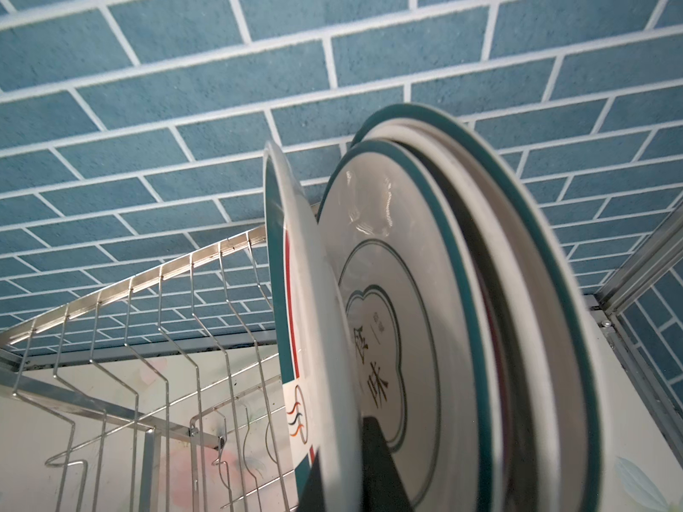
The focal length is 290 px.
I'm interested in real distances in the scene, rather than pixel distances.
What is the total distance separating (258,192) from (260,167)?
0.101 feet

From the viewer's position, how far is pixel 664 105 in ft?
0.905

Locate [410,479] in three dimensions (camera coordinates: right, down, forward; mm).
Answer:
(27, 82, 111)

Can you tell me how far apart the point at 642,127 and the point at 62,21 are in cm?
51.3

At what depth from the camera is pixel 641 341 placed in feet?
1.530

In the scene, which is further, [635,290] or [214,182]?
[635,290]

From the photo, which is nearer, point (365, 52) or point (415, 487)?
point (415, 487)

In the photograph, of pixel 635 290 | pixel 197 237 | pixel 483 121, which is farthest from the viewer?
pixel 635 290

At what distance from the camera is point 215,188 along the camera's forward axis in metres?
0.323

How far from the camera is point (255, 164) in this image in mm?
303

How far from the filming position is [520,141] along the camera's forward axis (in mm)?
298

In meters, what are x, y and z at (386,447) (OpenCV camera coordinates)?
(0.012, 0.049, 0.077)

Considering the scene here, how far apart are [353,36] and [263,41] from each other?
0.069m

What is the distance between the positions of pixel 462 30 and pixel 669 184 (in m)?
0.338

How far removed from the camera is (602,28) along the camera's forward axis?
22.8 cm

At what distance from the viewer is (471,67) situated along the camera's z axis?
24.5 centimetres

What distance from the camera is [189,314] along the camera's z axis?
0.523m

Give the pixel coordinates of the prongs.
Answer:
(162,332)
